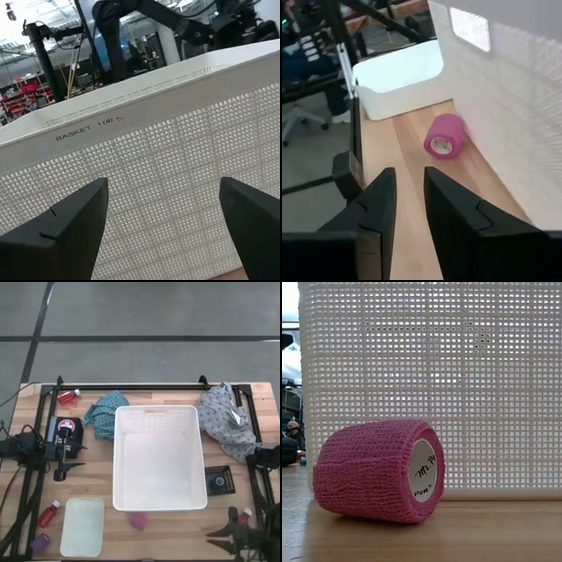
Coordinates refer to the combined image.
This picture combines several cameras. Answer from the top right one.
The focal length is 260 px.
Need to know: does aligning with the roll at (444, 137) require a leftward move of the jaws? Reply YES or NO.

NO

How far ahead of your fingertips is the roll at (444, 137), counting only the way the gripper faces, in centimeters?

22.1 cm

